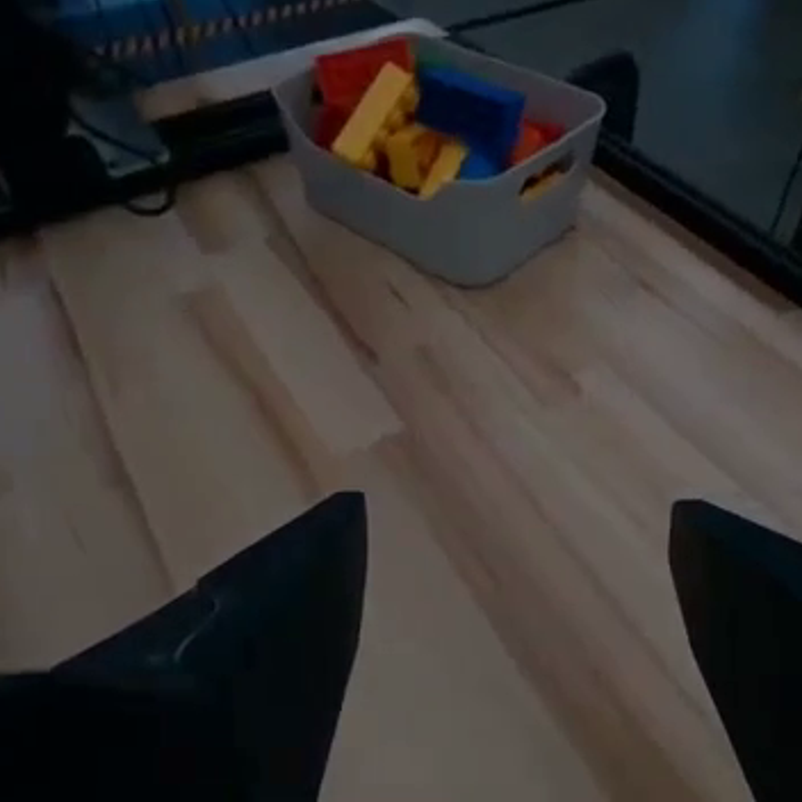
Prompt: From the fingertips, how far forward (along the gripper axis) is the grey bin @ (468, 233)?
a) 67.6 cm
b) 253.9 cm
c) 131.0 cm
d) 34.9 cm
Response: d)

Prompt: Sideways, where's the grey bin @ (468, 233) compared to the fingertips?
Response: Left: 0.5 cm.

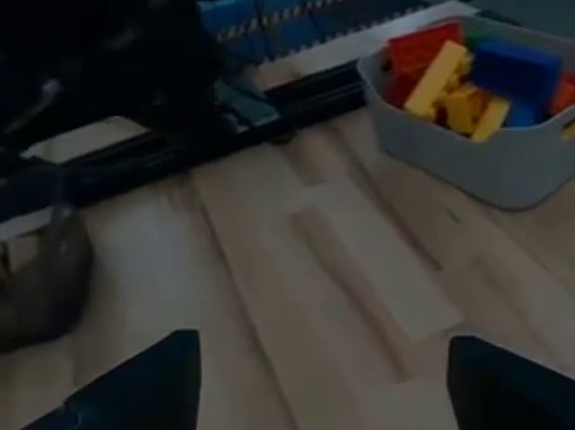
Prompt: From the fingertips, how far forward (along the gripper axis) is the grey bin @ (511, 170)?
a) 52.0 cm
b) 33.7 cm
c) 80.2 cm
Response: b)

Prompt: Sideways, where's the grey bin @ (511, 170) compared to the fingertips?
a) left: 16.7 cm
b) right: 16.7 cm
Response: b)

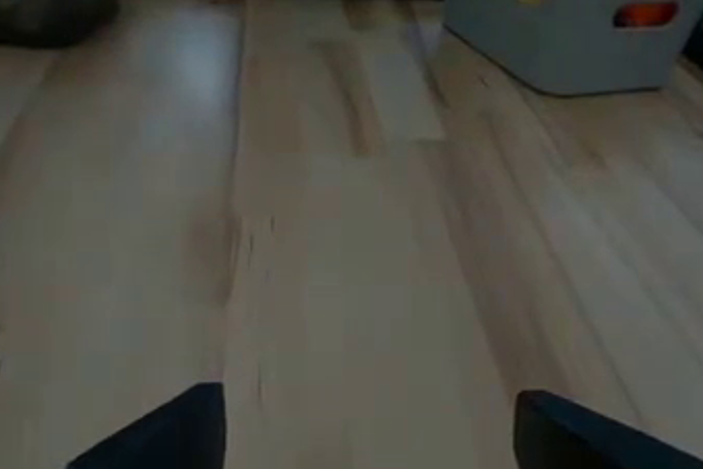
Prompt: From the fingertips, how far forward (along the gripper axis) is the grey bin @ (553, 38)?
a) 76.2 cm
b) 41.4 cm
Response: b)

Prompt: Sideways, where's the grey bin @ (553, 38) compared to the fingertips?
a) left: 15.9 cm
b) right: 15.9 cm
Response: b)

